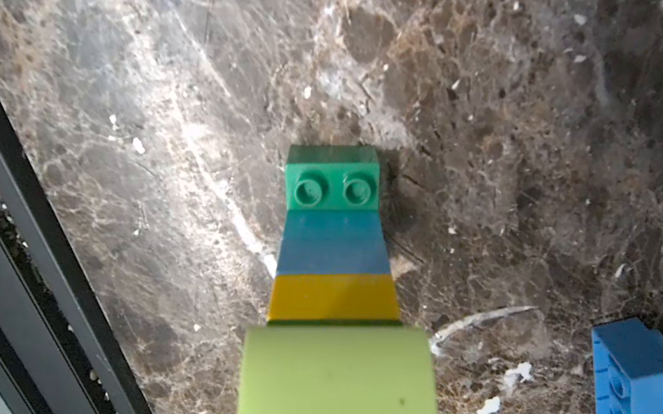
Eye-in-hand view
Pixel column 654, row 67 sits 16.3 centimetres from the camera.
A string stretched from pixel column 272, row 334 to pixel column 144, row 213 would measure 12.2 centimetres.
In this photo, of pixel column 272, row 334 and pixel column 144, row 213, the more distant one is pixel column 144, row 213.
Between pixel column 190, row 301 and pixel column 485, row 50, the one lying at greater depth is pixel column 190, row 301.
